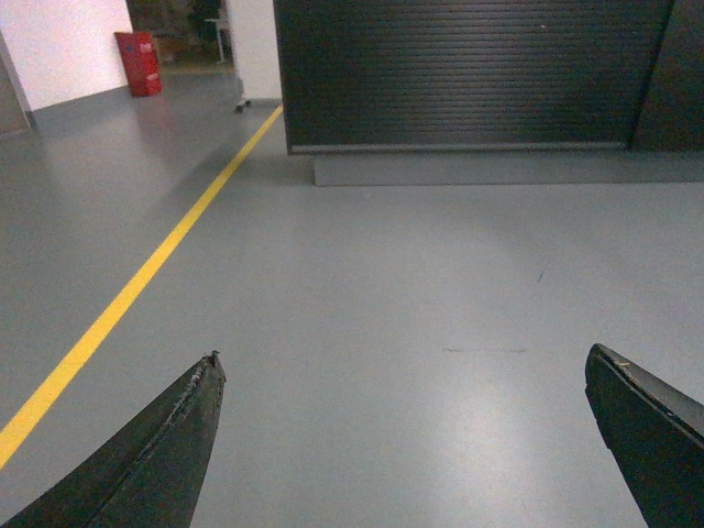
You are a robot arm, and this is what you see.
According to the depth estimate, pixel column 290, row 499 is 26.7 inches from the camera.
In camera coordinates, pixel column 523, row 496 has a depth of 26.7 inches.
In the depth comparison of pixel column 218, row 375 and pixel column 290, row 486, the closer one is pixel column 218, row 375.
